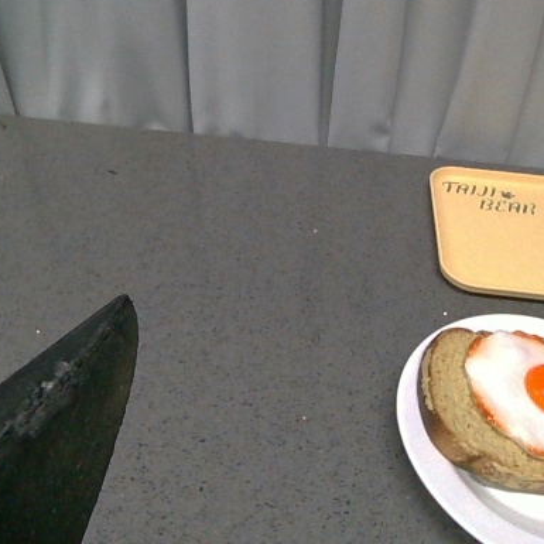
In the plane at right angles to the fingers, the tool must move to align with the plate near column 502, row 516 by 10.0 cm right and 25.5 cm down.
The plate near column 502, row 516 lies ahead of the gripper tips, along the gripper axis, by 11.8 cm.
